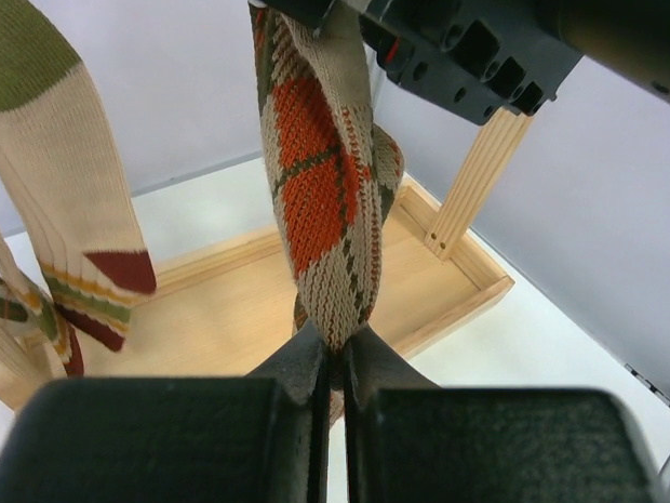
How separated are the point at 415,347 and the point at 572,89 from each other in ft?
1.33

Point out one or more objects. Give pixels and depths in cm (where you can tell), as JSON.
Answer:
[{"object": "rack post", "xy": [474, 180], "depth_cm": 54.1}, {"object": "cream sock", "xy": [75, 196]}]

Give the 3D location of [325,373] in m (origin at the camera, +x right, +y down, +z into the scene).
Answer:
(-0.002, 0.025, 0.086)

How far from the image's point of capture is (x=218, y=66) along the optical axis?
602 mm

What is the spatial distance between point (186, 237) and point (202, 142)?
0.17 m

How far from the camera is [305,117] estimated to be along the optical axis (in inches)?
3.92

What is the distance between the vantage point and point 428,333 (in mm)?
508

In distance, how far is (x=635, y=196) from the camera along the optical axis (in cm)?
55.1

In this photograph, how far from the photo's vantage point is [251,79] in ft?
2.14

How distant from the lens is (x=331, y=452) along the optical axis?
0.347 feet

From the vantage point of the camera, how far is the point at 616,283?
0.61 metres

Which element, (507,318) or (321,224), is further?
(507,318)

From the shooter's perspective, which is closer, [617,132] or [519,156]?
[617,132]

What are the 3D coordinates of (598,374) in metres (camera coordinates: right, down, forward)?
(0.362, 0.169, 0.572)

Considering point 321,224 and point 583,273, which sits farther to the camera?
point 583,273

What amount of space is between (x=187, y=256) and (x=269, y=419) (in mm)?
508

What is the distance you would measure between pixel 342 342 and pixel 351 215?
3.3 centimetres

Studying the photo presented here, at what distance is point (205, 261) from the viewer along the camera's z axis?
1.721ft
